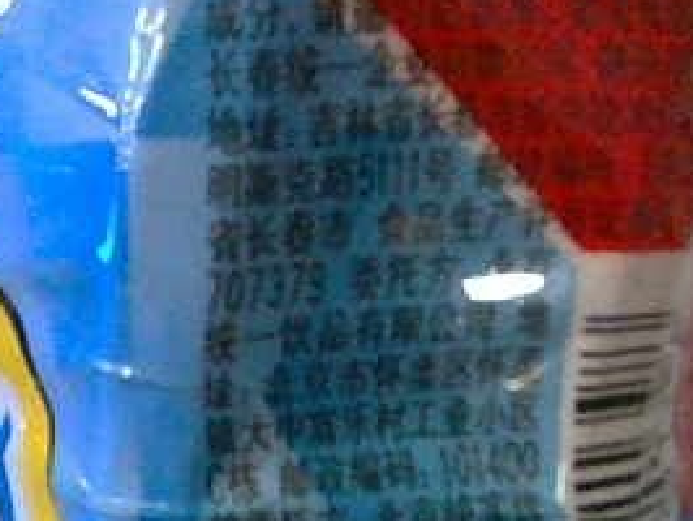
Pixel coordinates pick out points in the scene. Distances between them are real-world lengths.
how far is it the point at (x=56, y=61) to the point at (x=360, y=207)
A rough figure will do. ~19mm
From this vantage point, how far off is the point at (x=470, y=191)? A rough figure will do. ~59mm
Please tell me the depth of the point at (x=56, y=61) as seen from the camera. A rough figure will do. ~56mm
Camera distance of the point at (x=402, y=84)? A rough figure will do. ~58mm
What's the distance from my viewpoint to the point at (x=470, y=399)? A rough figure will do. ~59mm
